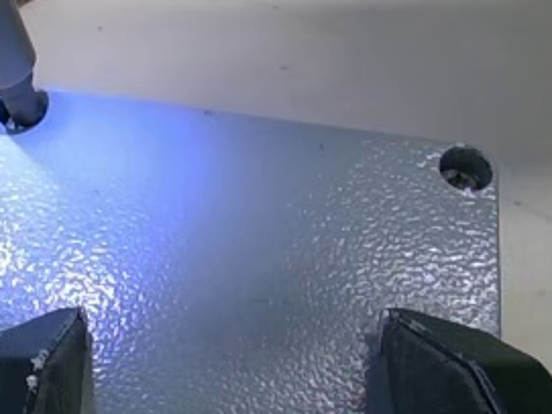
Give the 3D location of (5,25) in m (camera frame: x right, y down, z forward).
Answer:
(-0.032, -0.022, 0.093)

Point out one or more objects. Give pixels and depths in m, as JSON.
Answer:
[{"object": "grey lid", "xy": [216, 294], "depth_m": 0.106}]

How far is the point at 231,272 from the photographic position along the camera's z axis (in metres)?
0.108

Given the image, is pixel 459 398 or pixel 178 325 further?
pixel 178 325

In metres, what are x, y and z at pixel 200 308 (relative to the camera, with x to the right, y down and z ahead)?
(-0.010, 0.013, 0.105)

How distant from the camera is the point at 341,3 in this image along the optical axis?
0.713 feet

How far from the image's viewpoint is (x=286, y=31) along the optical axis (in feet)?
0.692

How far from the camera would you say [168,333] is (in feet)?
0.336

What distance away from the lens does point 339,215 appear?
11.5 cm

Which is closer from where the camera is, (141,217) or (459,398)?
(459,398)

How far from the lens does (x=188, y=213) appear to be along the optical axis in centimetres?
11.2

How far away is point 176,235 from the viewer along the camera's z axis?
11.0cm

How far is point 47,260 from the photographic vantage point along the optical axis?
106 mm

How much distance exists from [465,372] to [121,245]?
5.1 centimetres

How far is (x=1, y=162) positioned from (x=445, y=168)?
0.216ft

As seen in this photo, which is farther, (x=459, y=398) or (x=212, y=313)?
(x=212, y=313)

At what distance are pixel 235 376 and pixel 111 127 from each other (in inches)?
1.67

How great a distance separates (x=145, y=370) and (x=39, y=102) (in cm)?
4.4
